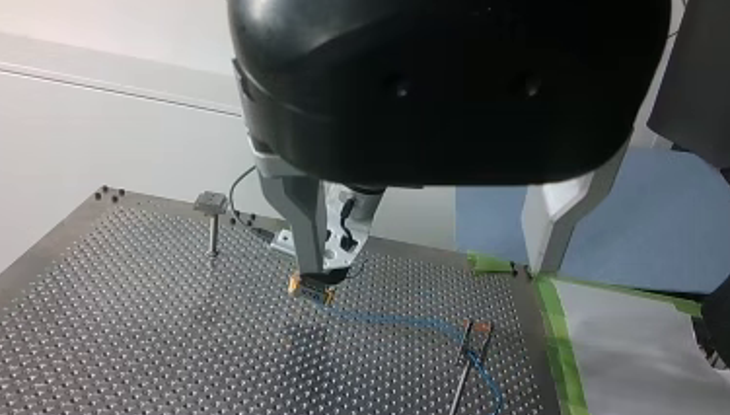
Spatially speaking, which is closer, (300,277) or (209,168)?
(300,277)

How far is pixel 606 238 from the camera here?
48.34 inches

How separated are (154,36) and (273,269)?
103.1 cm

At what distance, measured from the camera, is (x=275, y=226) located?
1.095 meters

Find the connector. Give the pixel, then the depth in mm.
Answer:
(312,289), 841 mm

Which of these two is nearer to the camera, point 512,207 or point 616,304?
point 616,304

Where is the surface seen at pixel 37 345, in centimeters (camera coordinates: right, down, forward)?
(-39.9, 16.9, 73.2)

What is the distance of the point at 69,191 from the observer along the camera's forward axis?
1.642 meters

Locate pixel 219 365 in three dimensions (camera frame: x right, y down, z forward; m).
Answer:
(-0.185, 0.200, 0.751)

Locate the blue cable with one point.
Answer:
(394, 320)

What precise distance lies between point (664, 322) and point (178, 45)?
1.415 meters

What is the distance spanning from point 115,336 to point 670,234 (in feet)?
3.557

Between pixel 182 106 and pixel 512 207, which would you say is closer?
pixel 512 207

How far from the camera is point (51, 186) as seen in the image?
1.638 meters

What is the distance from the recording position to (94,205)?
1.050 metres

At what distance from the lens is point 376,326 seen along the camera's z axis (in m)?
0.877

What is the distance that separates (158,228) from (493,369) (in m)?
0.599

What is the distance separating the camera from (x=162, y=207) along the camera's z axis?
108.6 centimetres

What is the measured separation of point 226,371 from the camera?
2.449ft
